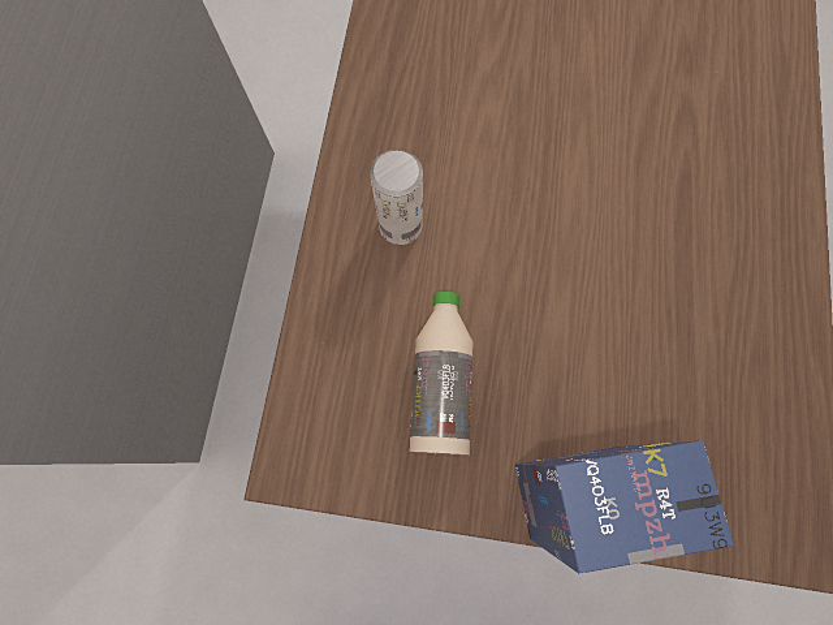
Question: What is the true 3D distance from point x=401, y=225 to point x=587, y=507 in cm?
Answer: 34.5

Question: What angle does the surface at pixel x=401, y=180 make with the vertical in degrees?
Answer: 90

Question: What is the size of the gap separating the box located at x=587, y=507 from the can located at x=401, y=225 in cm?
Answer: 28.3

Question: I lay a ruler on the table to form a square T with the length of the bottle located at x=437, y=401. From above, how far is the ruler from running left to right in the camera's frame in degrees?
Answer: 4

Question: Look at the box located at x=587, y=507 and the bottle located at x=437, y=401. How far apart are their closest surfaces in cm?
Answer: 5.3

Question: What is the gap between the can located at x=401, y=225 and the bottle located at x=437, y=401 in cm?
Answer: 7.9

